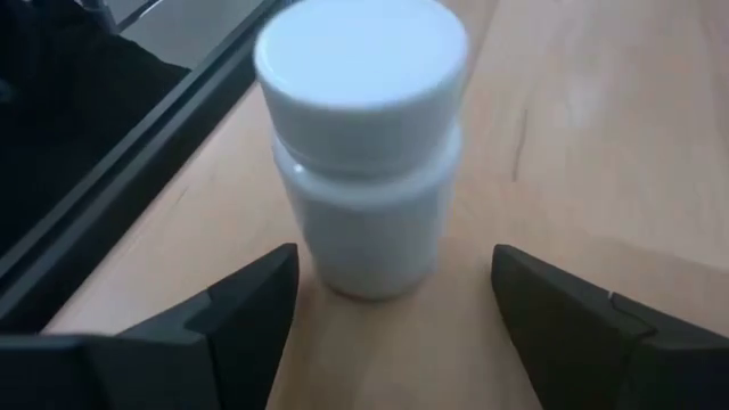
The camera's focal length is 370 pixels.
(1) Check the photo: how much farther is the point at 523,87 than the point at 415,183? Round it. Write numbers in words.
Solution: Nine centimetres
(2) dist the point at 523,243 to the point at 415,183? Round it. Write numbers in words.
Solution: Seven centimetres
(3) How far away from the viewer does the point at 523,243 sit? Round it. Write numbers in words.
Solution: Twelve centimetres
